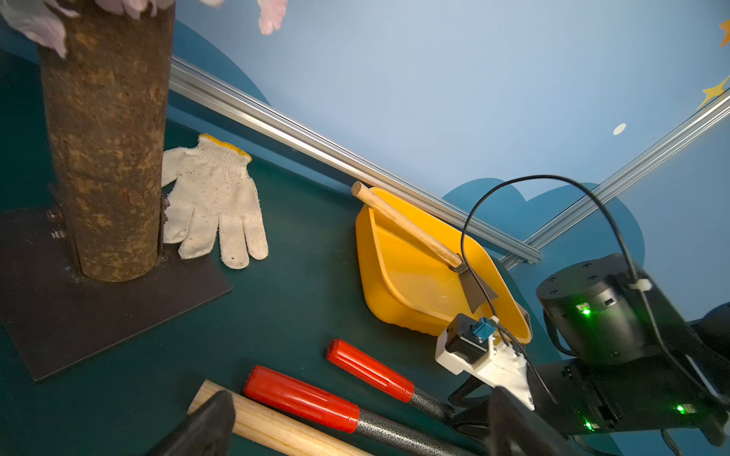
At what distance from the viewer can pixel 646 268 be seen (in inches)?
23.32

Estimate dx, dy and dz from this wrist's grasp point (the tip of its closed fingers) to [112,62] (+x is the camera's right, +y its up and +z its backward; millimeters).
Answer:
(-118, 133, -26)

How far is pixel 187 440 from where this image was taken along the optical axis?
70 millimetres

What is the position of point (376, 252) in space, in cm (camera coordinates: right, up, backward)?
(2.3, -0.7, -34.5)

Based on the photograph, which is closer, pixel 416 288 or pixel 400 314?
pixel 400 314

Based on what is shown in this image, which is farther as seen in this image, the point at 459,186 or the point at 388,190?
the point at 459,186

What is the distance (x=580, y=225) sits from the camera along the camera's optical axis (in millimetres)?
706

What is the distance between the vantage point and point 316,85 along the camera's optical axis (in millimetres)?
398

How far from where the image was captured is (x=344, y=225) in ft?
1.490

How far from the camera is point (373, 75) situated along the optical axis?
40.1 cm

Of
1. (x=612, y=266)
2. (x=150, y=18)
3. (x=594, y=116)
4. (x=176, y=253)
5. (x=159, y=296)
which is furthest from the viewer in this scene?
(x=594, y=116)

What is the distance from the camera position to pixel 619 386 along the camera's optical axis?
0.191 metres

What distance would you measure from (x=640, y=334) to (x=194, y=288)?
367 millimetres

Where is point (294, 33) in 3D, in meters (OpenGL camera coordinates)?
(-0.089, 0.274, -0.349)

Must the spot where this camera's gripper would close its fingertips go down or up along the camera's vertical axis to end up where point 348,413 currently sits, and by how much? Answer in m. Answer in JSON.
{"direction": "down", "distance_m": 0.092}

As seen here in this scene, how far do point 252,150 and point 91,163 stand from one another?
31.0cm

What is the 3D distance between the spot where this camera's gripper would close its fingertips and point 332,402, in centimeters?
16.4

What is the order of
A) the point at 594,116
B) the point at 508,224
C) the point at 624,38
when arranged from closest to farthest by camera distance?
the point at 624,38
the point at 594,116
the point at 508,224

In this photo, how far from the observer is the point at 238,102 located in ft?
1.139

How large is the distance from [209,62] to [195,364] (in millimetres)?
367

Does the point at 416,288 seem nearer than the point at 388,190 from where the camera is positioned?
Yes

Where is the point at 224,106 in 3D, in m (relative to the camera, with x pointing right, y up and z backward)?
(-0.183, 0.179, -0.345)

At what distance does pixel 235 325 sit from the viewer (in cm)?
25.5

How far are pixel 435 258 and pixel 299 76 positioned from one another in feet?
1.355

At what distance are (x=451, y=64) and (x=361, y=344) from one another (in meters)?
0.425

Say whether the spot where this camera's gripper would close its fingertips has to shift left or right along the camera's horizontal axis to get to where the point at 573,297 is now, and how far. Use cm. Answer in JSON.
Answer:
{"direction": "right", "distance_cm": 16.5}

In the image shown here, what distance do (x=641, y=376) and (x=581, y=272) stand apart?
7.6cm
